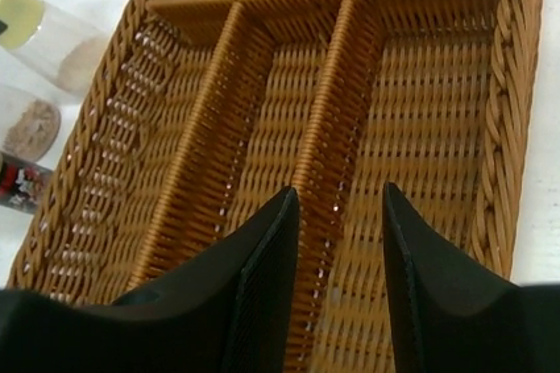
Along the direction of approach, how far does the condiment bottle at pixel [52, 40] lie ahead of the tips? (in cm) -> The condiment bottle at pixel [52, 40] is 24cm ahead.
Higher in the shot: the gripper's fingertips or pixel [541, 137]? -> In the shot, pixel [541, 137] appears higher than the gripper's fingertips.
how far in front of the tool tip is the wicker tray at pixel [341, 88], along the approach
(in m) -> Estimated 0.12m.
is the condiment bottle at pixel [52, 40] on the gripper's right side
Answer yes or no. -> No.
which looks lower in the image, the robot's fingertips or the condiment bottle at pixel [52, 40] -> The robot's fingertips are lower in the image.
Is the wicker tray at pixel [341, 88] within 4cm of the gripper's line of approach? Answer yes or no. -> No.
